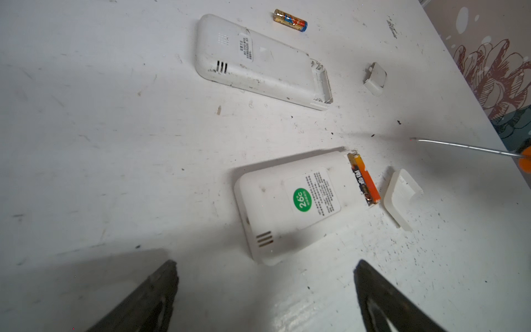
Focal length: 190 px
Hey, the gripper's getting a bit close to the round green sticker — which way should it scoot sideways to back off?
left
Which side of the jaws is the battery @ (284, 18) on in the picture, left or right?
right
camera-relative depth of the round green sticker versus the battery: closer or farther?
closer
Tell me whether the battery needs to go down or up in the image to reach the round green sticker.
down
